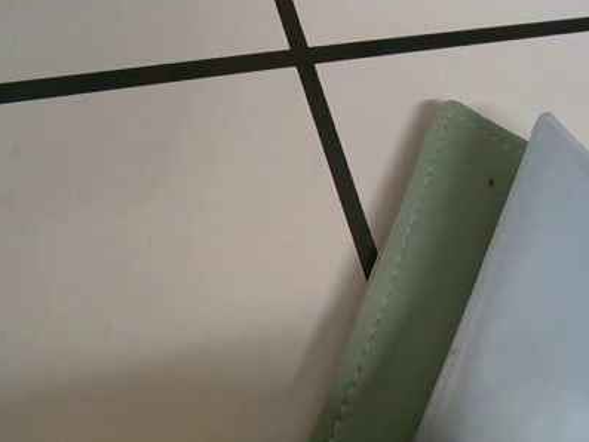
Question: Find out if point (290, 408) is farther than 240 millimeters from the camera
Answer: no

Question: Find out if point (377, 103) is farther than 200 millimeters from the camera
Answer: no

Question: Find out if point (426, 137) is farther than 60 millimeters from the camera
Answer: yes

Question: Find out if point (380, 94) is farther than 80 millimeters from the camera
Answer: yes

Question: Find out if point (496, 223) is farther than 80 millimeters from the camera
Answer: yes

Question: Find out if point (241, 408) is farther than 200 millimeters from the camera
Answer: no

